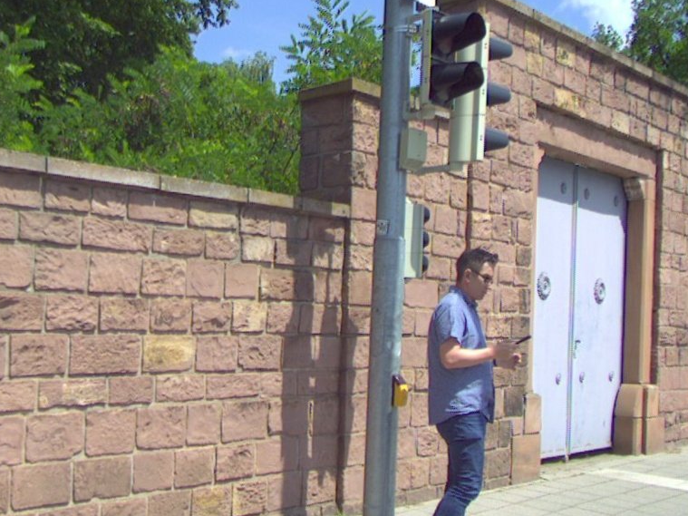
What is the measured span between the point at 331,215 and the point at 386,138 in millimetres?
803

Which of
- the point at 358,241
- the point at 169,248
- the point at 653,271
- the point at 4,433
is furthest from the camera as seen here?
the point at 653,271

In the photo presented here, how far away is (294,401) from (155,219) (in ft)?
5.29

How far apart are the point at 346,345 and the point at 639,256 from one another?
5.25 metres

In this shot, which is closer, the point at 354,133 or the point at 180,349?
the point at 180,349

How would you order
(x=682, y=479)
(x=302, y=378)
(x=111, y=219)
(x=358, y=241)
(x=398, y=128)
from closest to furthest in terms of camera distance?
(x=111, y=219), (x=398, y=128), (x=302, y=378), (x=358, y=241), (x=682, y=479)

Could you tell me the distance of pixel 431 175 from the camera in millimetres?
7219

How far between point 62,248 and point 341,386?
2502mm

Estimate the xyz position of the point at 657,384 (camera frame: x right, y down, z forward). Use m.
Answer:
(3.25, 1.31, 10.46)

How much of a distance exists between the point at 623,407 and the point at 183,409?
6.48 meters

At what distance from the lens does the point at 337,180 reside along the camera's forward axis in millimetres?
6527

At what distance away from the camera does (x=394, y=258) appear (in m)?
5.68

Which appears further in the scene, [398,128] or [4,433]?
[398,128]

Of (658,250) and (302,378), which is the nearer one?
(302,378)

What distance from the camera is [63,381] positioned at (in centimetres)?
453

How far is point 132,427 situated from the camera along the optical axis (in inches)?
192

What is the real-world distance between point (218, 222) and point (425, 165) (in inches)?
54.9

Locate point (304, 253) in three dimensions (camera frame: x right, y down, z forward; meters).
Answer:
(-0.28, -0.03, 6.11)

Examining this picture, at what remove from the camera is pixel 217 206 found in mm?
5429

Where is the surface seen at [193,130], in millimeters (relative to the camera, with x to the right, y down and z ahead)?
(-1463, -1196, 8714)

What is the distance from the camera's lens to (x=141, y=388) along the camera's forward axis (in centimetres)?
495

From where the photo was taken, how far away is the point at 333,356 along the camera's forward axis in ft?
20.7

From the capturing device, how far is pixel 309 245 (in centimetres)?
611
